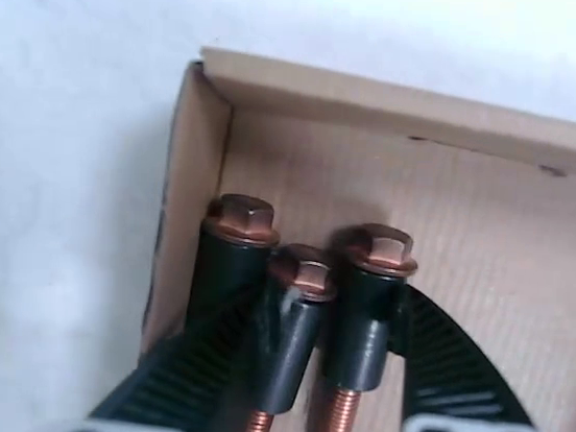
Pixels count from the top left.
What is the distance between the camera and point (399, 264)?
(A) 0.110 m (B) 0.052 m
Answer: A
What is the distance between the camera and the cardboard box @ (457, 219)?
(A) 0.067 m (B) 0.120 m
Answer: B
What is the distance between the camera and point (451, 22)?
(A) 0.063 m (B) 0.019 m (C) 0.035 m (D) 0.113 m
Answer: D
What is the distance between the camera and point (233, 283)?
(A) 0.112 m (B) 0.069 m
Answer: A
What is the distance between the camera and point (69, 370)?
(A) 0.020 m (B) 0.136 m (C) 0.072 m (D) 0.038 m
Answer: B
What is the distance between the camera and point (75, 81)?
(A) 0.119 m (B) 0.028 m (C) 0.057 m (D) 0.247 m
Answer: A
